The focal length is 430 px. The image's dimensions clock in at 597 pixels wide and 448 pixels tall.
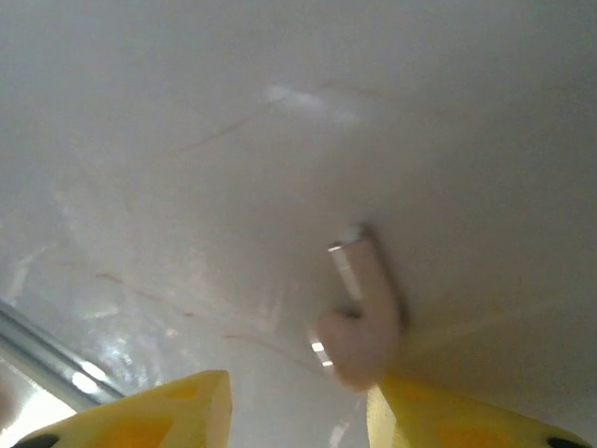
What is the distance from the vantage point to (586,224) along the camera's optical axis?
55 millimetres

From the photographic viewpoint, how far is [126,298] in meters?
0.130

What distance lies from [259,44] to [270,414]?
102mm

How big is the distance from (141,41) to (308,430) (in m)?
0.104

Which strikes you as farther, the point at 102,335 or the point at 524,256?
the point at 102,335

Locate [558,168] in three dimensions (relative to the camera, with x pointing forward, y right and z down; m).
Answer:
(0.053, 0.032, -0.007)

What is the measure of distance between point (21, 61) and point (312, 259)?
0.078 metres

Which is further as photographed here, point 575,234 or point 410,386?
point 410,386

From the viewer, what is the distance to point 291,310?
0.307 feet

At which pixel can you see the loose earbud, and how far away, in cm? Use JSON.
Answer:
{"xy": [361, 320], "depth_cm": 8.2}

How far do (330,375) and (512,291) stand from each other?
0.050 metres

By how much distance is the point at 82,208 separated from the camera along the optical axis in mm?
115

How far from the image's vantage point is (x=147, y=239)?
0.107m

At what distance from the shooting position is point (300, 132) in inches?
2.71

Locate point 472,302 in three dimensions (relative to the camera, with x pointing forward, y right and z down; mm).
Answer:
(70, 28, 13)

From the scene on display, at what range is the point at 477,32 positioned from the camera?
0.050m

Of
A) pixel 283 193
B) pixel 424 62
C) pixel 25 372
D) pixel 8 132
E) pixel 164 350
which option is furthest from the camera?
pixel 25 372

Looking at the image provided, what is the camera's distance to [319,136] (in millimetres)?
68
